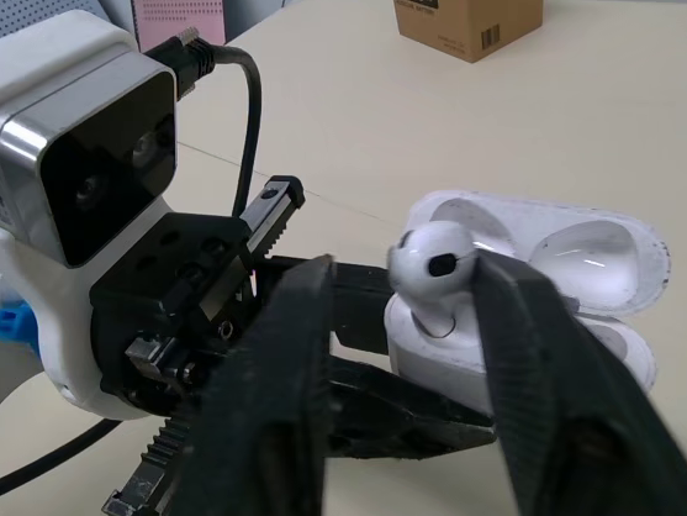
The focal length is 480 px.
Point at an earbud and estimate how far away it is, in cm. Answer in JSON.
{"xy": [432, 259], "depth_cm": 9.3}
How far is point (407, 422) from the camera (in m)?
0.106
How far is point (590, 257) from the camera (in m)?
0.107
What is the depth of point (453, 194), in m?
0.113
